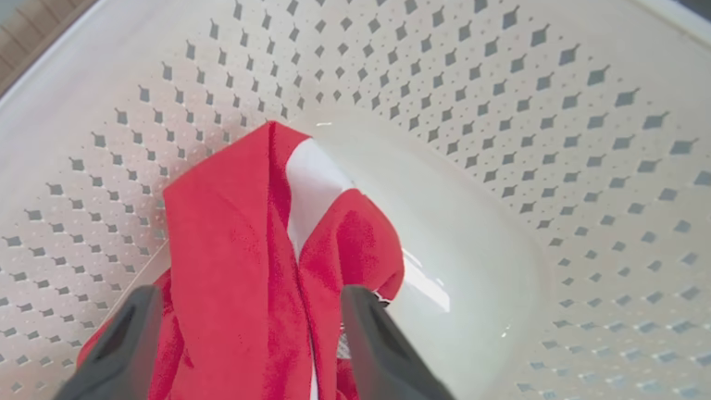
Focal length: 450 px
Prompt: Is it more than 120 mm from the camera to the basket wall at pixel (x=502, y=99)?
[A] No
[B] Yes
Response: [B]

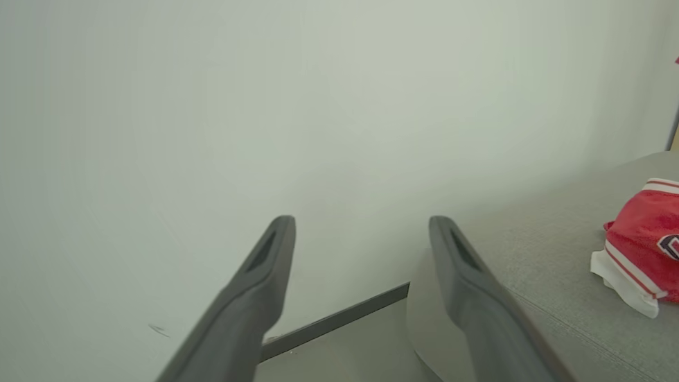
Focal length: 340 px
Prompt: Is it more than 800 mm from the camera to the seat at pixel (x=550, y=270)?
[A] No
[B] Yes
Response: [A]

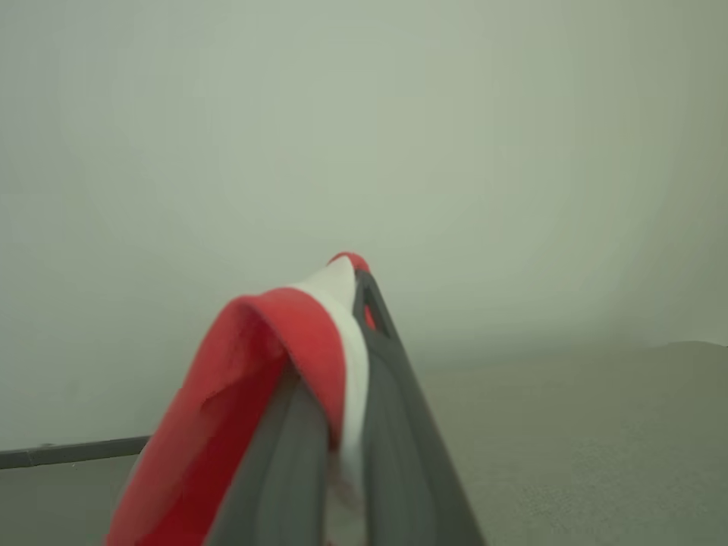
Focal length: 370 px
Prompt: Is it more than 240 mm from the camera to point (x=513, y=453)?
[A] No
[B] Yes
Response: [B]

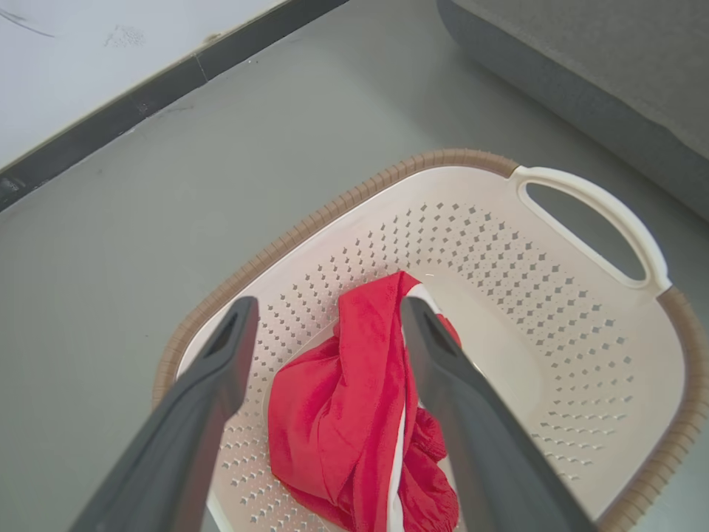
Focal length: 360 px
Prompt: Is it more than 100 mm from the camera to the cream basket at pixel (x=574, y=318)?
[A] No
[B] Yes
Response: [B]

